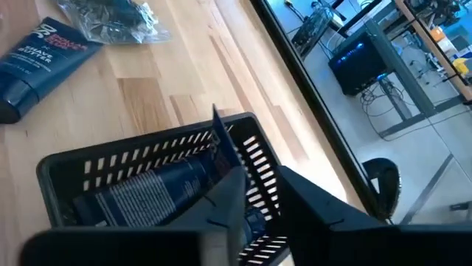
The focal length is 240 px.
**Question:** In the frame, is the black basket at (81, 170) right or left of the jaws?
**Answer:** Left.

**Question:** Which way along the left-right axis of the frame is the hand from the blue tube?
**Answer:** Right.

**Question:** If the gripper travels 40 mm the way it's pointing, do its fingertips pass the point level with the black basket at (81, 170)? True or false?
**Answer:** True.

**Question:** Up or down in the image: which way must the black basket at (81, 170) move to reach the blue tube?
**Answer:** Up.

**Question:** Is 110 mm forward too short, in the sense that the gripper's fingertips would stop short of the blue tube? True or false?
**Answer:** False.

